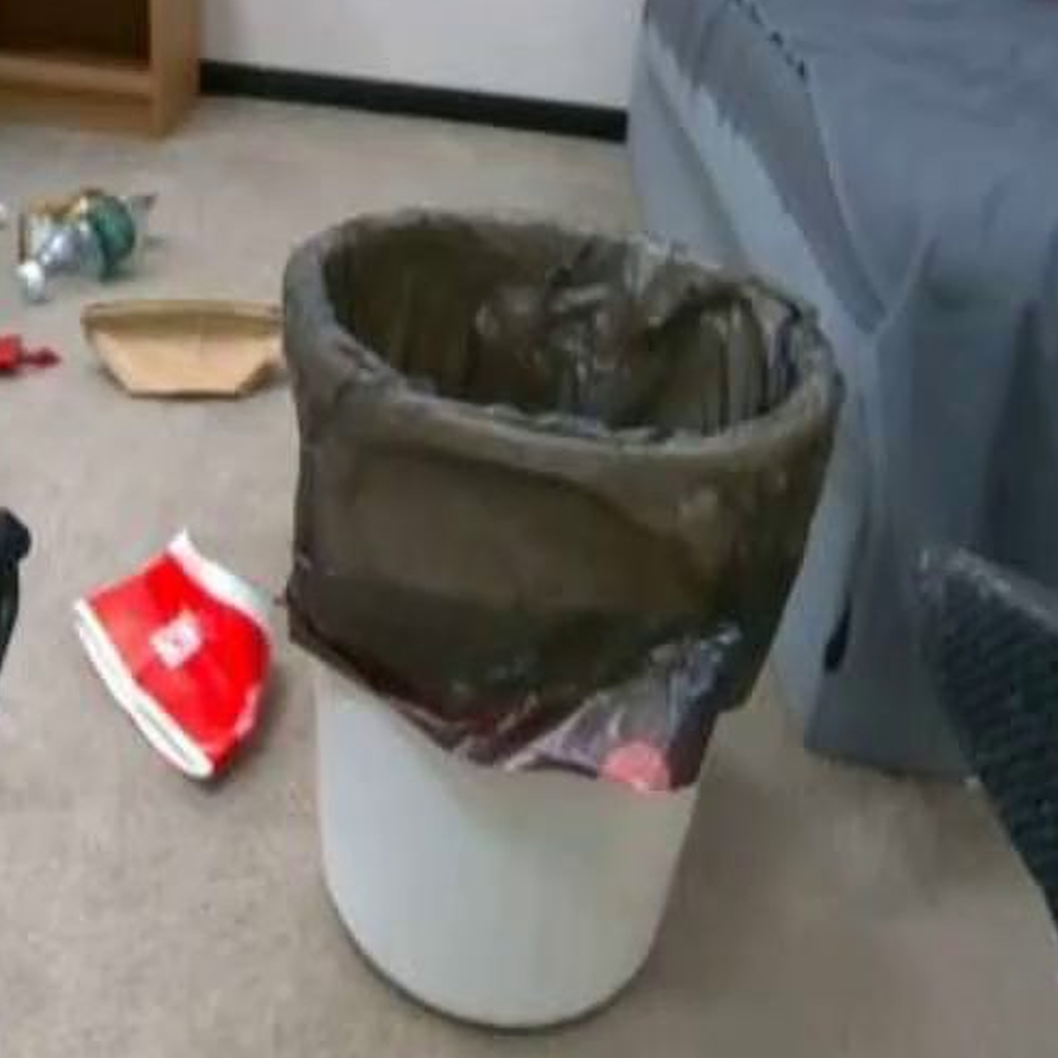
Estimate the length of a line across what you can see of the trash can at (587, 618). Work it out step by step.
Real span: about 21.1 cm
Endpoints: (289, 618), (776, 618)
Apparent span = 776 - 289 = 487 px
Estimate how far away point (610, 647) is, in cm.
40.9
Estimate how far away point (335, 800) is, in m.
0.534
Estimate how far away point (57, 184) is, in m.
1.482
